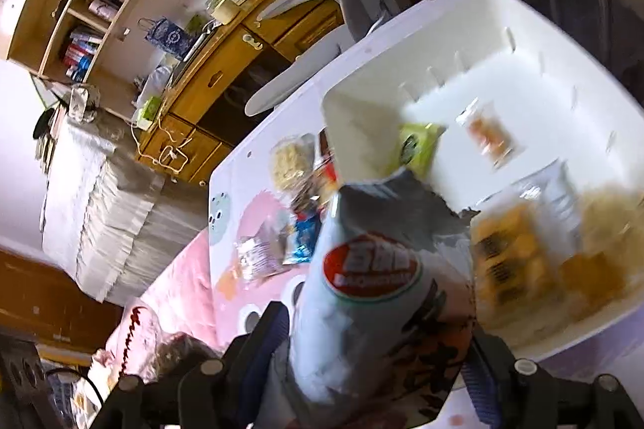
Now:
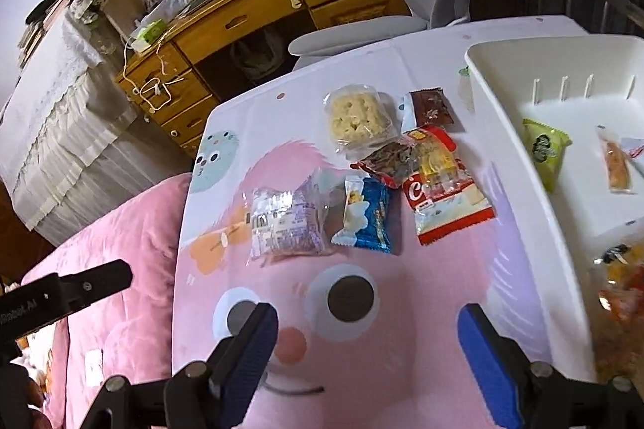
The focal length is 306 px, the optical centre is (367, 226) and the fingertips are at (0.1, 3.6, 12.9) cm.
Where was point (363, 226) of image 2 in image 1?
[295, 250]
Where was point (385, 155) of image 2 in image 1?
[302, 195]
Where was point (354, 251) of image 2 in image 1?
[301, 265]
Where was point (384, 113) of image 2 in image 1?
[309, 152]
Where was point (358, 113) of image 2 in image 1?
[285, 165]
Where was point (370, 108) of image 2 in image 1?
[292, 157]
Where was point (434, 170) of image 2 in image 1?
[327, 199]
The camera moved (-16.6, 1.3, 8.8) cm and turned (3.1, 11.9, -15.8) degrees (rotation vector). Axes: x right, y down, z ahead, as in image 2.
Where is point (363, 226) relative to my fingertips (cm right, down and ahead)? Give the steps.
Same point in image 1: (295, 250)
Lens distortion: small
Corrected for the turn = (295, 250) rotated by (-3.1, -11.9, 15.8) degrees = (217, 238)
Shift in x = 217 - 363 = -146 px
Pixels from centre = 217 - 367 = -150 px
Depth = (focal length * move right - pixels from centre * move ahead) / shift = (306 * (-16.6) - (-150) * 8.8) / (-146) = (-5079.6 - (-1320)) / (-146) = -3759.6 / (-146) = 25.8 cm
Right of the camera = (x - centre x) * depth / focal length = (363 - 367) * 25.8 / 306 = -0.3 cm
Down from the camera = (y - centre y) * depth / focal length = (226 - 226) * 25.8 / 306 = 0.0 cm
Offset = (right, down, depth) - fingertips = (-0.3, 0.0, 25.8) - (0.1, 3.6, 12.9) = (-0.4, -3.6, 12.9) cm
Between the fingers? no
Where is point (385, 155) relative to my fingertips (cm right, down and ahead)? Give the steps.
Same point in image 1: (302, 195)
Lens distortion: small
Corrected for the turn = (302, 195) rotated by (-3.1, -11.9, 15.8) degrees = (243, 183)
Shift in x = 243 - 385 = -142 px
Pixels from centre = 243 - 367 = -124 px
Depth = (focal length * move right - pixels from centre * move ahead) / shift = (306 * (-16.6) - (-124) * 8.8) / (-142) = (-5079.6 - (-1091.2)) / (-142) = -3988.4 / (-142) = 28.1 cm
Right of the camera ≈ 1.6 cm
Down from the camera ≈ -6.7 cm
Offset = (right, down, depth) - fingertips = (1.6, -6.7, 28.1) - (0.1, 3.6, 12.9) = (1.5, -10.3, 15.2) cm
Between the fingers? no
